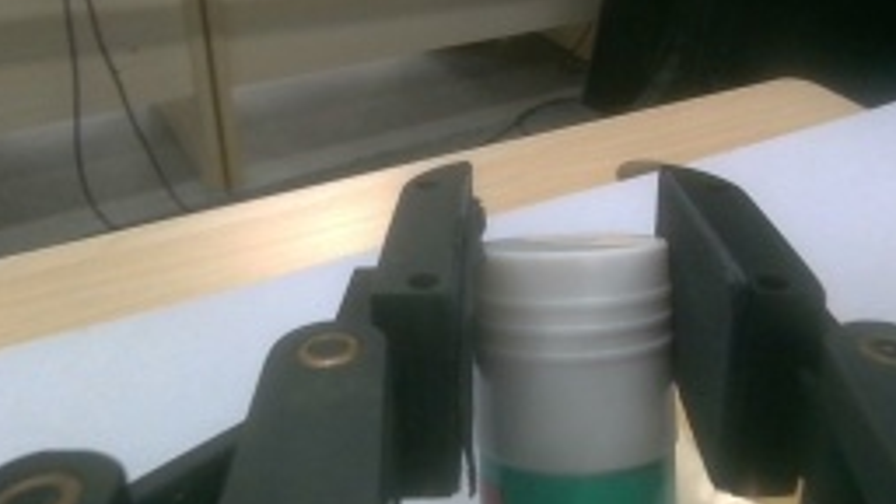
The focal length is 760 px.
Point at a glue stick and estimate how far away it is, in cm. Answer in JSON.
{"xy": [575, 428], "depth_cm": 8.7}
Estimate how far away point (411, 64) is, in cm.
217.2
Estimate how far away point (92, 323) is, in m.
0.369
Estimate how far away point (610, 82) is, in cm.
176.2
